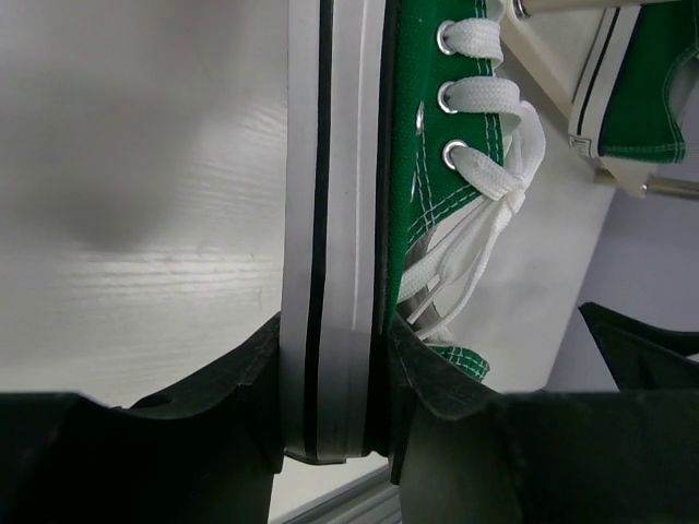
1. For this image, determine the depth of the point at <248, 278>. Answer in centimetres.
25 centimetres
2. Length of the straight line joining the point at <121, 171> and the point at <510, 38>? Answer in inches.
9 inches
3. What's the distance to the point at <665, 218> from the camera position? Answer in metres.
0.71 metres
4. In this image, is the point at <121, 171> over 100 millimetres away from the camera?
yes
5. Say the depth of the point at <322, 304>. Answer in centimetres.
11 centimetres
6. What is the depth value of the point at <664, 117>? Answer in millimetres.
309 millimetres
